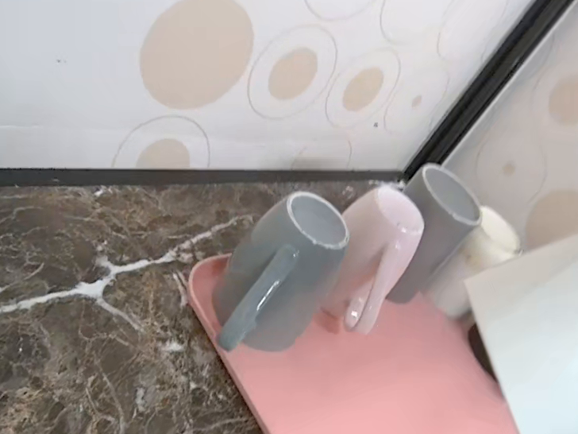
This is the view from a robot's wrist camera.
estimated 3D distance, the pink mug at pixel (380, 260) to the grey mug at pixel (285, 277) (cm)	10.6
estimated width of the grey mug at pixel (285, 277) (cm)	7.2
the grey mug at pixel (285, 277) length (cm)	12.1
